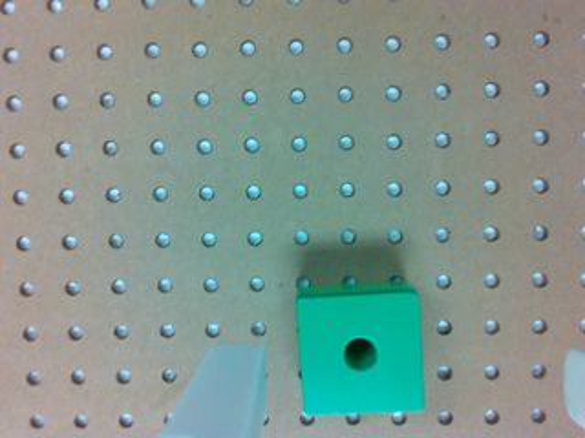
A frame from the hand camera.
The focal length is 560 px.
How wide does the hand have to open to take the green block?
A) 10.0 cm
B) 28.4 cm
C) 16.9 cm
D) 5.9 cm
D
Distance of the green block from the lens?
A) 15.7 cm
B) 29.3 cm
B
